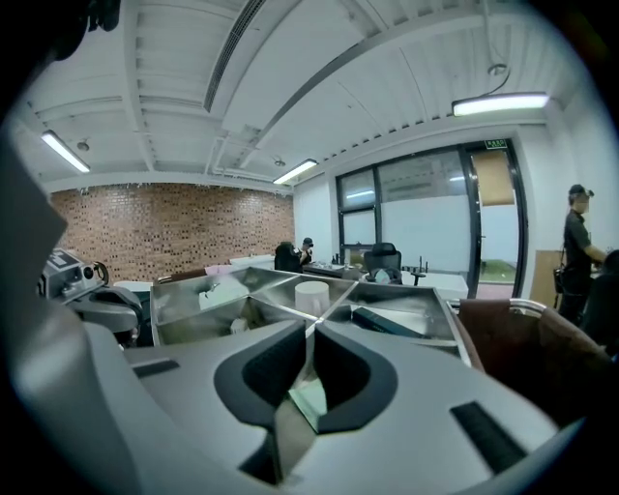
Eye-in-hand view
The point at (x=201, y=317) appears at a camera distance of 25.2 cm.
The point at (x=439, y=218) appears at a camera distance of 190.5 cm.
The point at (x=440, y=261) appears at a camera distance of 192.9 cm.
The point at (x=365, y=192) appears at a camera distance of 280.4 cm.
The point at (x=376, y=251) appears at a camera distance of 186.4 cm.
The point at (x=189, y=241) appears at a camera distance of 253.5 cm.
